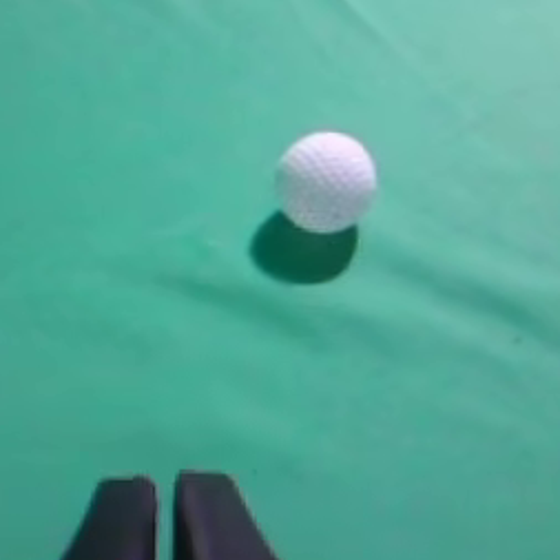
What distance separates the ball seen at (324, 171) from the camera (cm)?
42.0
Tell me if the ball seen at (324, 171) would slide into a 5 centimetres opening without touching the sides. Yes or no?
Yes.
